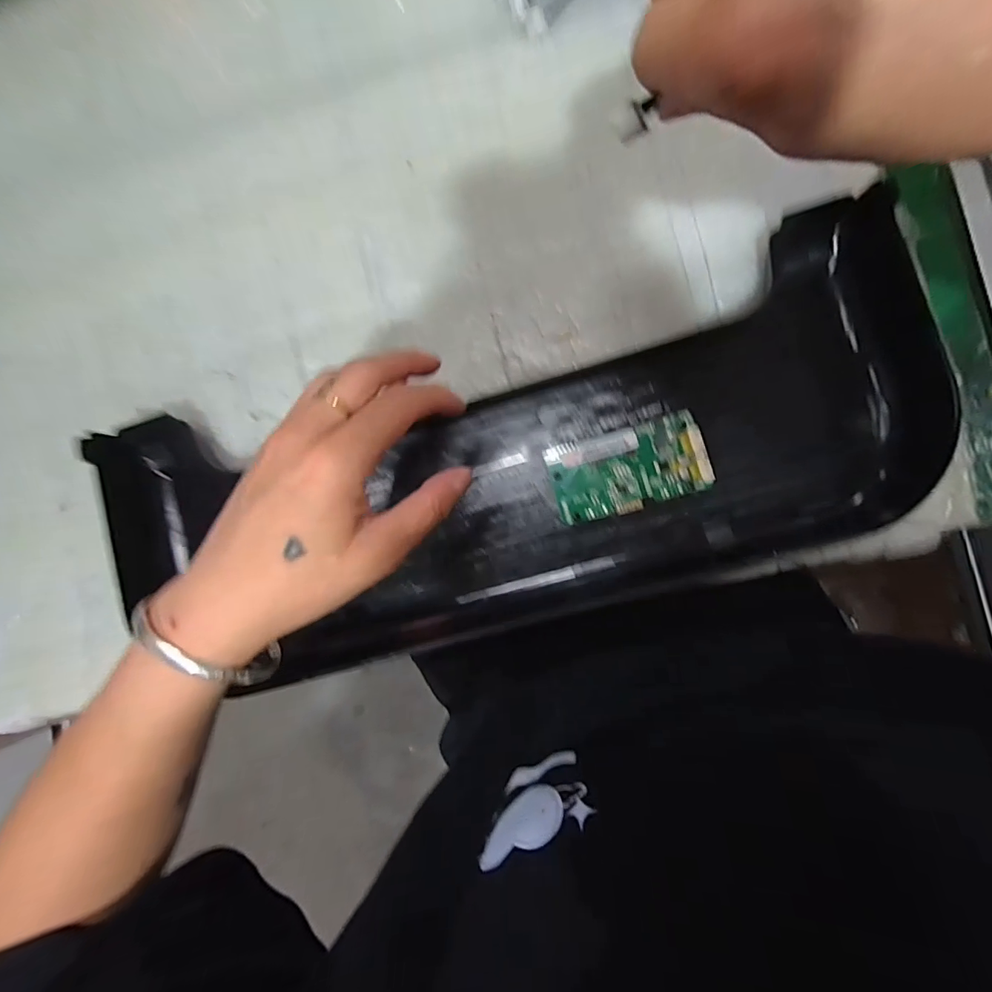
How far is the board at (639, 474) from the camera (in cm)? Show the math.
Opposite edges: (553, 492), (706, 448)
True size ≈ 10.0 cm
Apparent size = √((706 − 553)² + (492 − 448)²) = 159 px
Focal length ≈ 470 px
Depth = focal length × true size / apparent size = 470 × 10.0 / 159 = 29.6 cm
